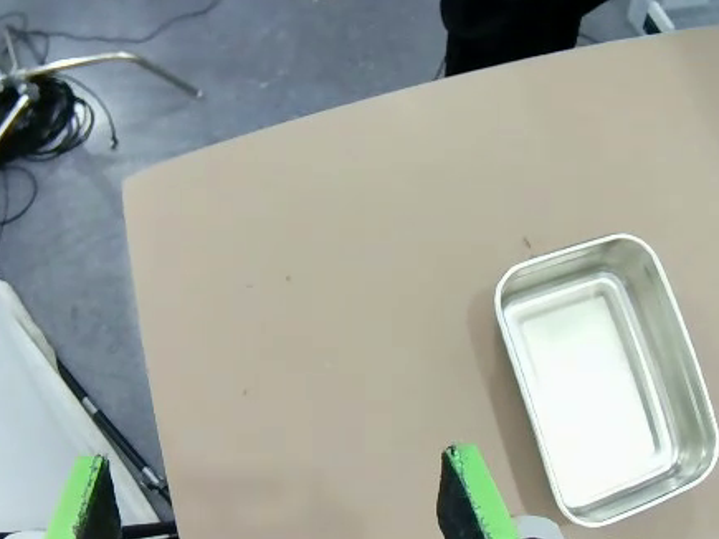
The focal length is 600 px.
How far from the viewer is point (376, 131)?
0.511 m

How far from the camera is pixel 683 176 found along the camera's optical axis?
1.543 feet

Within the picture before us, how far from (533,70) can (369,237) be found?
0.224 metres

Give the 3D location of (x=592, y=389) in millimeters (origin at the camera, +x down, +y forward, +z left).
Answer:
(87, 419, -175)

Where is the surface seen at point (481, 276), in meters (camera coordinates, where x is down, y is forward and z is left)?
(0.005, 0.458, -0.095)

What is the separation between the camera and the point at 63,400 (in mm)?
1279

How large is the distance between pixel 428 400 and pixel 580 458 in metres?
0.122

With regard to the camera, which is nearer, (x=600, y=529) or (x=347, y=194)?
(x=600, y=529)

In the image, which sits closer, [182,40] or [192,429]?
[192,429]

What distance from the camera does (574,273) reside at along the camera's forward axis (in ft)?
1.460

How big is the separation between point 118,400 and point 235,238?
1027 millimetres

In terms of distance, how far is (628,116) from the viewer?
494mm

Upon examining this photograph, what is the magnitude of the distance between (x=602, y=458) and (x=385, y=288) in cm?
21.0

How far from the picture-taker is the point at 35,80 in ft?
5.308

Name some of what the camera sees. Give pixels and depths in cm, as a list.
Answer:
- tabletop (329, 313): 46.0 cm

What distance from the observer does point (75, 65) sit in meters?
1.611

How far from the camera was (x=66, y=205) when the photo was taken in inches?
60.55

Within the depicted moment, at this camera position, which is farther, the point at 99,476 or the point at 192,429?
the point at 192,429
